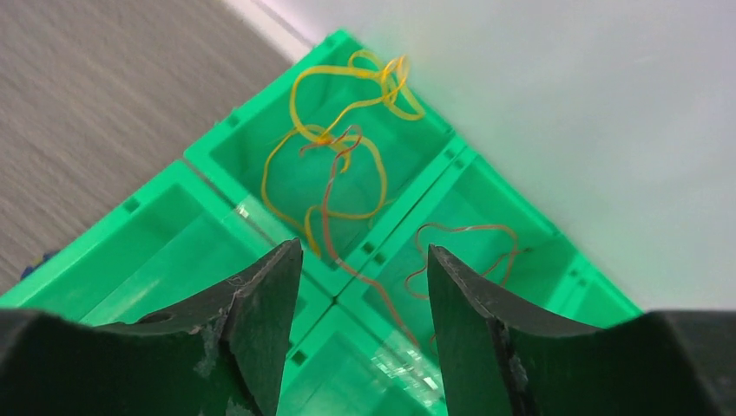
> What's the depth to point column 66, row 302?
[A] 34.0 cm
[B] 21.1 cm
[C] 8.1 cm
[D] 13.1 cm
B
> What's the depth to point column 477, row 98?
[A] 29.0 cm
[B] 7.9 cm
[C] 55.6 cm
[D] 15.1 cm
A
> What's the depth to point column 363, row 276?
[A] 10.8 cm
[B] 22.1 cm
B
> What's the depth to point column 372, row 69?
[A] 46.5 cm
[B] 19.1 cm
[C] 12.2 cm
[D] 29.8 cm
D
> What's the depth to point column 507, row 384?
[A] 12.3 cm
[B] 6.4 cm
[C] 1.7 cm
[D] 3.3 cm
B
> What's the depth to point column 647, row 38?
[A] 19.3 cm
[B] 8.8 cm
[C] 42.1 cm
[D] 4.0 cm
A
